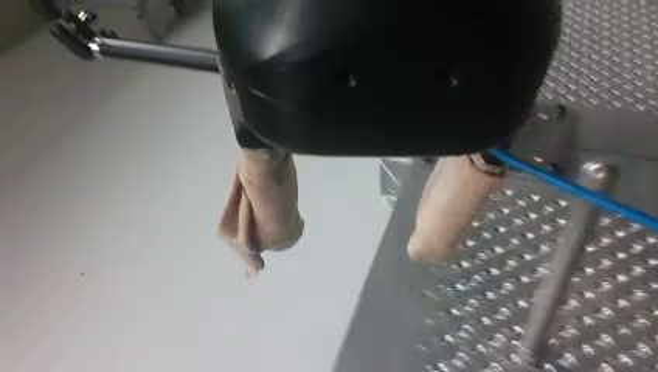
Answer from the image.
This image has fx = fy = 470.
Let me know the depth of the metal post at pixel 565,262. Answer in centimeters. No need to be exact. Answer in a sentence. Looking through the camera, the metal post at pixel 565,262 is about 22 centimeters away.
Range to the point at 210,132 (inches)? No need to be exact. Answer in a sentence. The point at 210,132 has a depth from the camera of 54 inches.
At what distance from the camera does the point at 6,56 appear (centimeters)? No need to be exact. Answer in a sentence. The point at 6,56 sits 201 centimeters from the camera.
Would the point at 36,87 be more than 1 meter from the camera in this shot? Yes.
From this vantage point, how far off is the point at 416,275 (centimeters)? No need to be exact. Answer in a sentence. The camera sees the point at 416,275 at a depth of 34 centimeters.
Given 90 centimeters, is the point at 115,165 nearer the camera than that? No.
